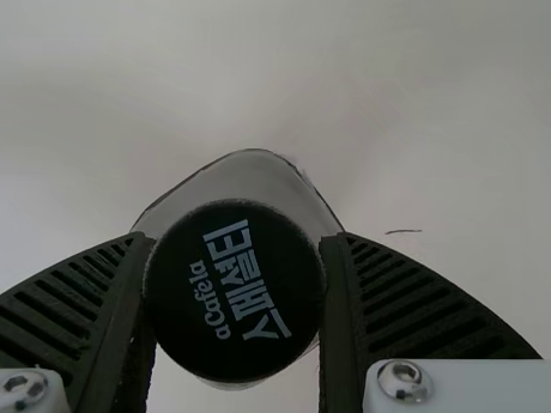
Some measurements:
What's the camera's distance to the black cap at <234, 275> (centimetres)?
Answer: 10.1 cm
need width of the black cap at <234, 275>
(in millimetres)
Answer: 39 mm
